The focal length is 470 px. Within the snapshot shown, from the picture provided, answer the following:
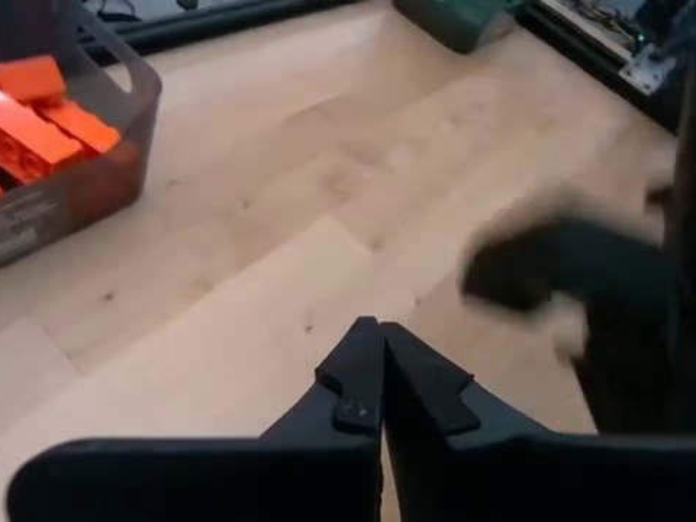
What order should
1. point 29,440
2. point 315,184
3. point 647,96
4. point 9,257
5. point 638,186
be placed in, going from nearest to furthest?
1. point 29,440
2. point 9,257
3. point 315,184
4. point 638,186
5. point 647,96

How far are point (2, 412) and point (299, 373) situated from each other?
0.149 meters

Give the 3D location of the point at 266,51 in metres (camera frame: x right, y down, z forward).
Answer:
(-0.080, -0.202, 0.451)

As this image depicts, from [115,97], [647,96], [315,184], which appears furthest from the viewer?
[647,96]

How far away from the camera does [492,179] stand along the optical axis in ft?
1.494

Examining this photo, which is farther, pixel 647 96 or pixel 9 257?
pixel 647 96

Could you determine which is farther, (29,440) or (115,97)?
(115,97)

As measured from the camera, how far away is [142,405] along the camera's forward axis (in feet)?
0.779

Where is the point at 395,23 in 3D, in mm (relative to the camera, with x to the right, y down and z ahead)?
(57, -289, 574)

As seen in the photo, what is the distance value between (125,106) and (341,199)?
165 mm

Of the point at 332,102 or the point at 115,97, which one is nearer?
the point at 115,97

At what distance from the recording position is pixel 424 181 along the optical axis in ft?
1.370

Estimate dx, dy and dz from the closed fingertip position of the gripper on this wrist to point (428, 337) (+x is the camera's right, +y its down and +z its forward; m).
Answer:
(0.048, 0.032, 0.214)

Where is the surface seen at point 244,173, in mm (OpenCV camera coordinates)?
(-79, -66, 354)

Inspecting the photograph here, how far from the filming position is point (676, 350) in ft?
0.462

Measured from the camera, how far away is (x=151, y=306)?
26.9cm

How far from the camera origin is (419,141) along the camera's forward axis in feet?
1.484

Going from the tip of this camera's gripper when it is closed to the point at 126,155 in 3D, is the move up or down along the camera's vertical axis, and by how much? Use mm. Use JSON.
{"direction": "up", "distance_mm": 80}

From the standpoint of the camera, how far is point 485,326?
34.5cm

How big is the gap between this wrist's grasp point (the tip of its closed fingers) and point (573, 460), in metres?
0.076

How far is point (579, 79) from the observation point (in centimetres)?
66.7

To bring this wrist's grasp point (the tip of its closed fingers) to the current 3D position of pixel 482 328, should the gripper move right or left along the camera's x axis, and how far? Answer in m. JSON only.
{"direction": "right", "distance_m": 0.091}

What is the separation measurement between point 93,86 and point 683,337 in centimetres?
34.9

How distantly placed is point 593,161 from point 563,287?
0.480 metres

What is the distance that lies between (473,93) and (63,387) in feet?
1.615

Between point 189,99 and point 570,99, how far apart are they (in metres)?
0.486

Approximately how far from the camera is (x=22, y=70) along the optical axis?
26.3 centimetres
